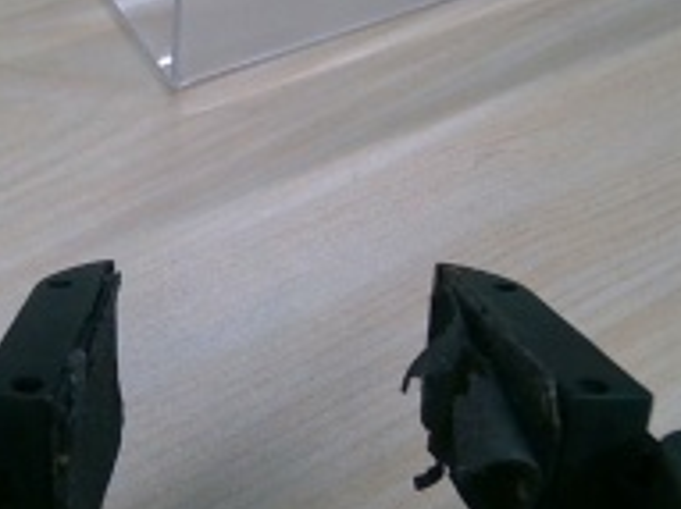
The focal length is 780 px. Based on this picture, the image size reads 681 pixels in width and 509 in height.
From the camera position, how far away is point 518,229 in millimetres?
174

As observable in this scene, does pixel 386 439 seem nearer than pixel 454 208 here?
Yes

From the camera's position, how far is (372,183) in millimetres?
173

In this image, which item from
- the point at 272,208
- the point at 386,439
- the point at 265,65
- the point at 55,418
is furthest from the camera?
the point at 265,65

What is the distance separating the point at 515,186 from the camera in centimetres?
18.1

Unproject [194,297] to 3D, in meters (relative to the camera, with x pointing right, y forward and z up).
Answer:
(-0.029, 0.148, -0.008)

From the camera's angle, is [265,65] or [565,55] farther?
[565,55]

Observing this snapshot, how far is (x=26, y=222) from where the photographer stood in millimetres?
149

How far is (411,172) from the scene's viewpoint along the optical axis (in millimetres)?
177

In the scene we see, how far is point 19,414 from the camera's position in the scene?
0.07 m

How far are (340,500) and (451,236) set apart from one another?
0.06m

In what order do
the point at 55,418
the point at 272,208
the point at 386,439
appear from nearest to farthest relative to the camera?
the point at 55,418
the point at 386,439
the point at 272,208

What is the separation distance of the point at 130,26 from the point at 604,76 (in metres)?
0.12

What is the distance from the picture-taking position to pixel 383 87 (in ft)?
0.63

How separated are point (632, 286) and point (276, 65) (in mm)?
93

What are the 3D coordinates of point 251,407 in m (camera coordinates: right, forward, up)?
(-0.016, 0.137, -0.028)

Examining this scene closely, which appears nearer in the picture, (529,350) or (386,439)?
(529,350)

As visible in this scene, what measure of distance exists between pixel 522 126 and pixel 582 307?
0.162 ft

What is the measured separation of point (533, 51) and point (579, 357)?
14.6cm

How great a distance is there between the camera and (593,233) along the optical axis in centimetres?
17.8

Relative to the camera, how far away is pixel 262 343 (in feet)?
0.47

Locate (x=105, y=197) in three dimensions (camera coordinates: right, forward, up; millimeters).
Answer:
(-49, 156, 12)

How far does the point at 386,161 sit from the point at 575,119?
0.05m
